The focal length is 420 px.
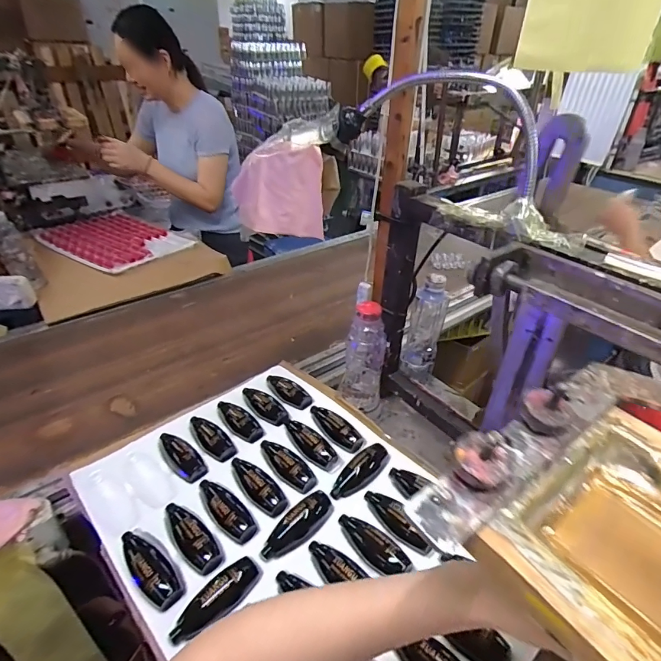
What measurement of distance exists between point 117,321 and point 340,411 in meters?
0.722

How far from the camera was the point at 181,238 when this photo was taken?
1.486 metres

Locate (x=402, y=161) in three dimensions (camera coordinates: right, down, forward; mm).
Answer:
(97, -228, 571)

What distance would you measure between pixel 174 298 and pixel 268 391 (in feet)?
1.865

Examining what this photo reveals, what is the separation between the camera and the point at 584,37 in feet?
1.152

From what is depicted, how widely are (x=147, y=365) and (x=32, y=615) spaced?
461 millimetres

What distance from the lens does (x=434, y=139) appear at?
2029mm

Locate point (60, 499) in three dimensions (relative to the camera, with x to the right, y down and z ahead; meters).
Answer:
(-0.430, 0.269, 0.673)

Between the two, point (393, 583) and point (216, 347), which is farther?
point (216, 347)

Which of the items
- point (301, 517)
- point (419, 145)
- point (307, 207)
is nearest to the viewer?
point (301, 517)

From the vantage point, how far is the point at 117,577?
501mm

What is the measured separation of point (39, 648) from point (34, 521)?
26.1cm

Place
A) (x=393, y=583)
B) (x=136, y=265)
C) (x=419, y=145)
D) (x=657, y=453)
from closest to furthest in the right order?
1. (x=657, y=453)
2. (x=393, y=583)
3. (x=136, y=265)
4. (x=419, y=145)

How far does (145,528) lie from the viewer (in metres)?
0.544

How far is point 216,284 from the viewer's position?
1.230 meters

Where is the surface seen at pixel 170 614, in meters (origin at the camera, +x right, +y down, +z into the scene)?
(-0.176, 0.313, 0.466)

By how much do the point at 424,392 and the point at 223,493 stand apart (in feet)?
1.155

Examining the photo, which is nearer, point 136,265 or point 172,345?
point 172,345

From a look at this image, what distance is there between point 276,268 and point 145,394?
60.8 cm

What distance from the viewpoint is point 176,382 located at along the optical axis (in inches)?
35.28

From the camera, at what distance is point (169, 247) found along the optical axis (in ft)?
4.611

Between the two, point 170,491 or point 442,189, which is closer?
point 170,491

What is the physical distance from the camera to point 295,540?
52.9cm
